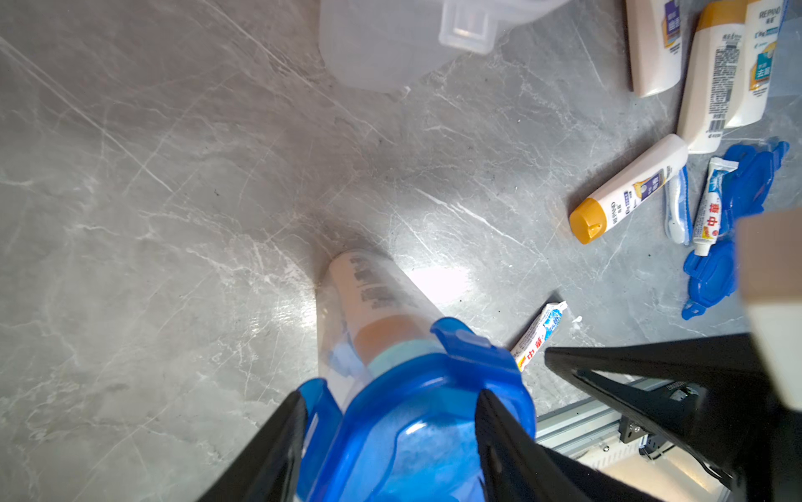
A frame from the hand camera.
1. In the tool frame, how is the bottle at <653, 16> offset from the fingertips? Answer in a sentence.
The gripper should go 7.9 inches right, 5.5 inches up and 8.1 inches forward.
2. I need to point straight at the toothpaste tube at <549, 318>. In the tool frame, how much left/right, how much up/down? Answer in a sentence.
It's 6.6 inches right and 4.3 inches down in the gripper's frame.
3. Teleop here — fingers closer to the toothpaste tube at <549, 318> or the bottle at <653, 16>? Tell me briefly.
Closer one's the toothpaste tube.
